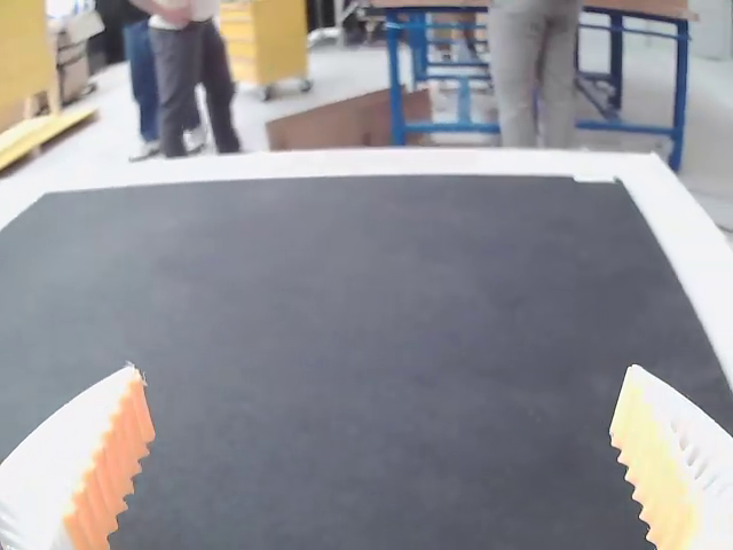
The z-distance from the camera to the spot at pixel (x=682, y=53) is 2760 mm.
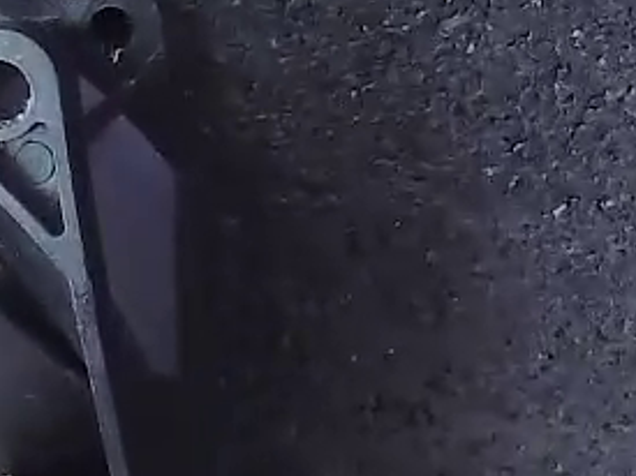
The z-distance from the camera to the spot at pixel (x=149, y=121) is 118 mm.
